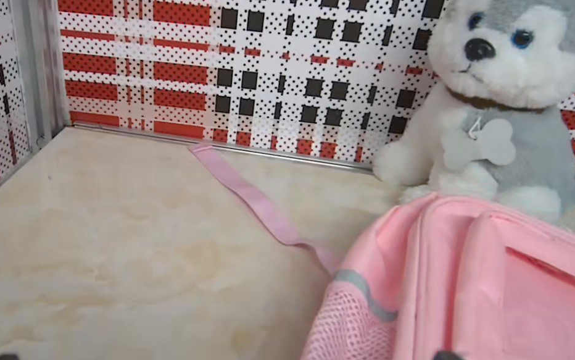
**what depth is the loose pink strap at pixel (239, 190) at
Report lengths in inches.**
approximately 17.0 in

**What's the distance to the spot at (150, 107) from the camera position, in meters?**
approximately 0.517 m

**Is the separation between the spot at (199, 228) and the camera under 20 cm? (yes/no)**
no

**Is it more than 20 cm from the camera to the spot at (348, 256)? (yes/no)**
yes

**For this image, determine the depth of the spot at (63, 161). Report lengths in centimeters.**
approximately 42.8 cm

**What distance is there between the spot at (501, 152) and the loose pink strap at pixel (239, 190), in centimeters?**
approximately 23.3 cm

